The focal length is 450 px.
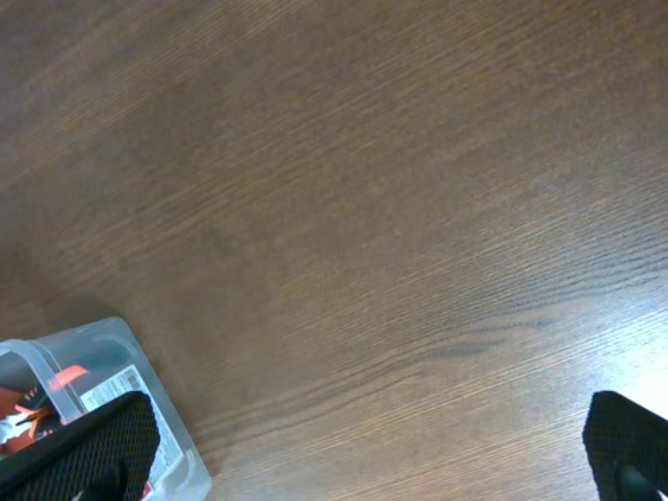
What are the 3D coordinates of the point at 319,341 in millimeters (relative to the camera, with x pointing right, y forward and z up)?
(-10, 345, -69)

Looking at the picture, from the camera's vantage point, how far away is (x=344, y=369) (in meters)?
0.344

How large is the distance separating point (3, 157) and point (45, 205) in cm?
5.1

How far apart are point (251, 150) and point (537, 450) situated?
0.305m

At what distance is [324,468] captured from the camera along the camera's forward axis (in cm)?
35.9

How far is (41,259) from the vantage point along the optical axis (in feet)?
1.262

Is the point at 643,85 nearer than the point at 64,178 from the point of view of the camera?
Yes

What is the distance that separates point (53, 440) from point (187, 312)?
0.982 feet

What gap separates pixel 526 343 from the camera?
31.4 cm

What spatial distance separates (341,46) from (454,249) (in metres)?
0.162

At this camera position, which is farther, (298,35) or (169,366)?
(169,366)

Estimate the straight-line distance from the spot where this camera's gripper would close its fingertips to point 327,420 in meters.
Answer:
0.276

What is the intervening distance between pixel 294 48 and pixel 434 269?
0.609 ft

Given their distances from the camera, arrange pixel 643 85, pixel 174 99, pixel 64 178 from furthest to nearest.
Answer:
pixel 64 178, pixel 174 99, pixel 643 85

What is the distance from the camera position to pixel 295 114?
32.6cm

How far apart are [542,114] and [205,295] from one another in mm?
278

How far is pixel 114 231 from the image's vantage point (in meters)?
0.368

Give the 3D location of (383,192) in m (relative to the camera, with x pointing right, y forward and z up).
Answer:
(0.036, 0.320, 0.041)

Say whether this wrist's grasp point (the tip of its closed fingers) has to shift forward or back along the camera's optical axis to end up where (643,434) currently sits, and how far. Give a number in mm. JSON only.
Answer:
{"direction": "back", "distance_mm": 24}

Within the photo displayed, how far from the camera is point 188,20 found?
0.333m

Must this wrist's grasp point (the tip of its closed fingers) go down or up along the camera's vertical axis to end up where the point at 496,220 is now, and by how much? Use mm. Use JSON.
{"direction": "up", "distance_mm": 55}

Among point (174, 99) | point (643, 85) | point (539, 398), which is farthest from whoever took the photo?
point (174, 99)

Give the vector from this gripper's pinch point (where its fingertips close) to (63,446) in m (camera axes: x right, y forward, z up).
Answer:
(-0.048, -0.022, 0.004)

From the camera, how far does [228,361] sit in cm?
36.3

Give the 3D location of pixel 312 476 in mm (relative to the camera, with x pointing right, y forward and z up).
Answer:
(-17, 362, -181)

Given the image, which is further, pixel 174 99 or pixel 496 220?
pixel 174 99

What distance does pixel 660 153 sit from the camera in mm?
280
